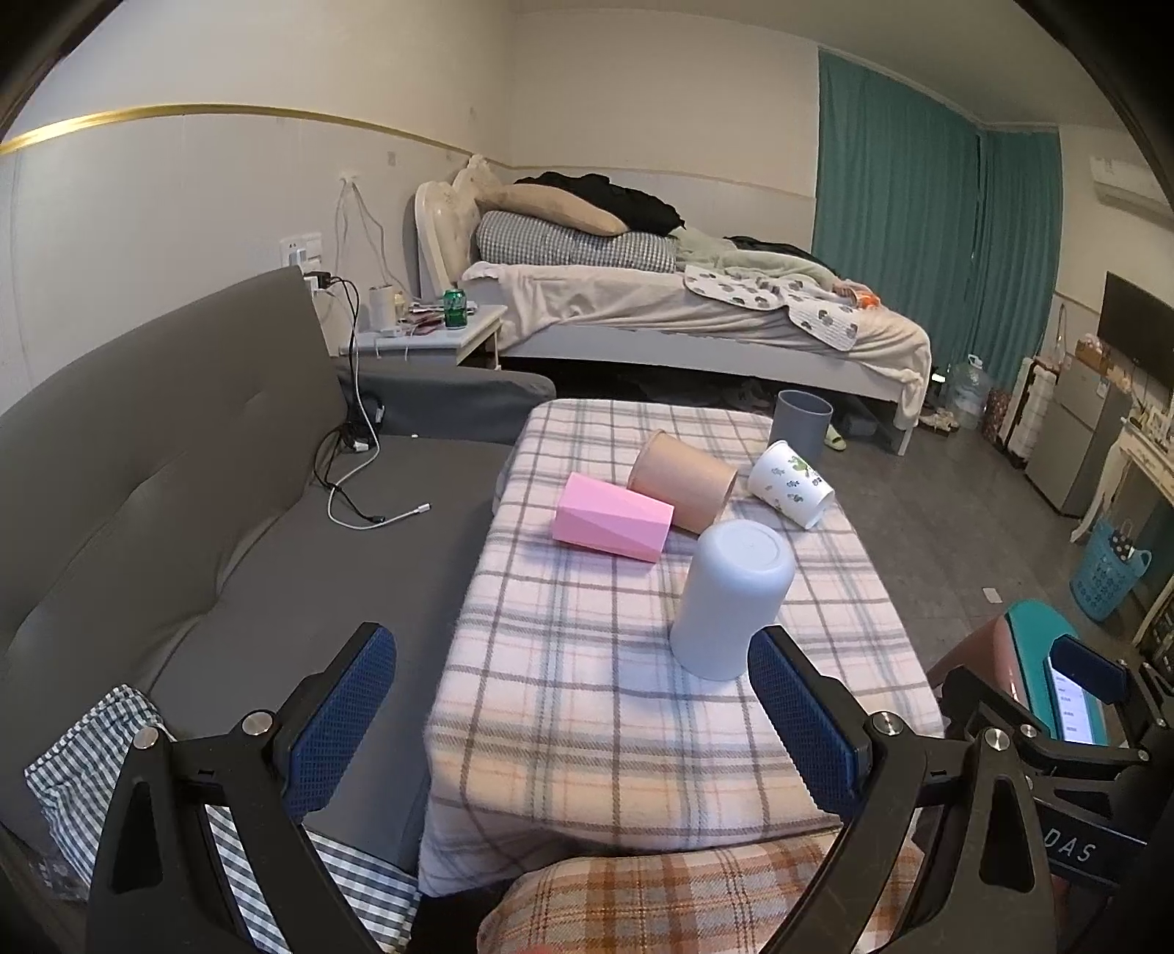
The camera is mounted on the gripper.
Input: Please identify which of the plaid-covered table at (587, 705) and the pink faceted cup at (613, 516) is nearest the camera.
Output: plaid-covered table
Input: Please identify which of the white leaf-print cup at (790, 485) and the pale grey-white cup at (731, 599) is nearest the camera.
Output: pale grey-white cup
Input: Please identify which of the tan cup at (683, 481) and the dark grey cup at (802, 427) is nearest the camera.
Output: tan cup
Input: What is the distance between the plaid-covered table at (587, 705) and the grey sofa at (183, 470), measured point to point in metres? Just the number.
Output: 0.703
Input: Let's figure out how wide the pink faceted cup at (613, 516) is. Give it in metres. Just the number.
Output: 0.059
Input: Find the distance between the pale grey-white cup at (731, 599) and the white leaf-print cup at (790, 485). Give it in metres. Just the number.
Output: 0.227
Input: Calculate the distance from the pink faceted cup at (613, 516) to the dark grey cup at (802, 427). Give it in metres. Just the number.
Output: 0.265
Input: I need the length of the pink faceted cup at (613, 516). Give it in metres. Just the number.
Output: 0.098
